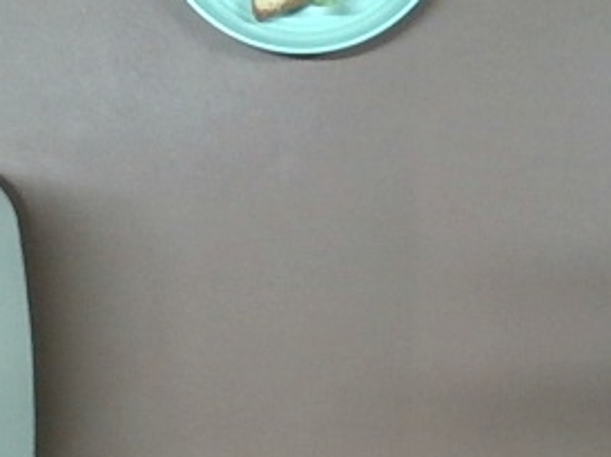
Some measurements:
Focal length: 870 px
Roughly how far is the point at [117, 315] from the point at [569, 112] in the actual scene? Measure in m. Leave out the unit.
0.343
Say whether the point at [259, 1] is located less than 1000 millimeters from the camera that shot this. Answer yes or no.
Yes
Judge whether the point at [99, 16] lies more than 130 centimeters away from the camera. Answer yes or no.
No
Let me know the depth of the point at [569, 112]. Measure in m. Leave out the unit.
0.583
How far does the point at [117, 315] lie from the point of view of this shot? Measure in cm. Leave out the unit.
61.8
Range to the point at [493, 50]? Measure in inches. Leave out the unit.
23.0
